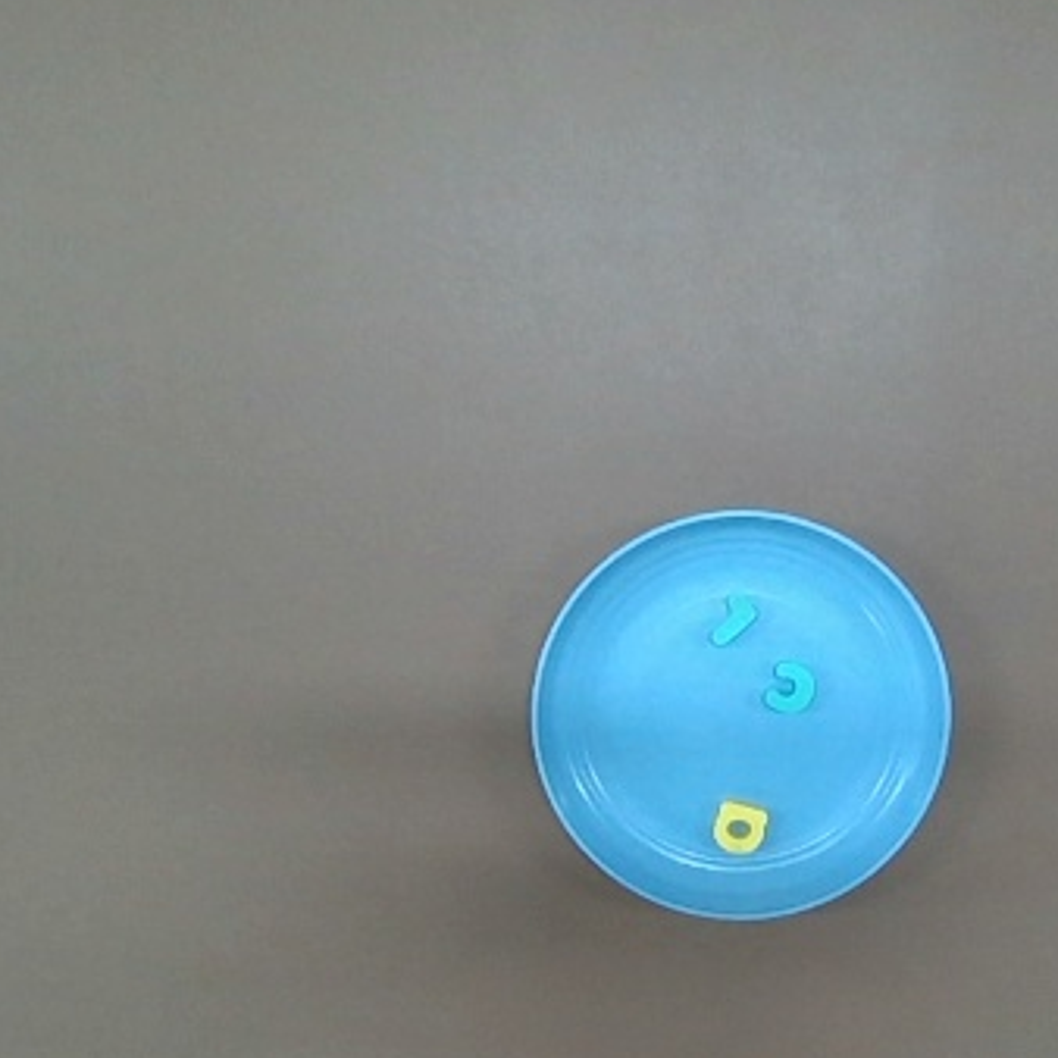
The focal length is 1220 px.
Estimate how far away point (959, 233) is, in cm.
55.6
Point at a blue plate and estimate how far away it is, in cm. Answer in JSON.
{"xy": [743, 705], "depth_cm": 59.1}
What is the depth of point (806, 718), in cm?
59.1
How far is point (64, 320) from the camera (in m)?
0.56
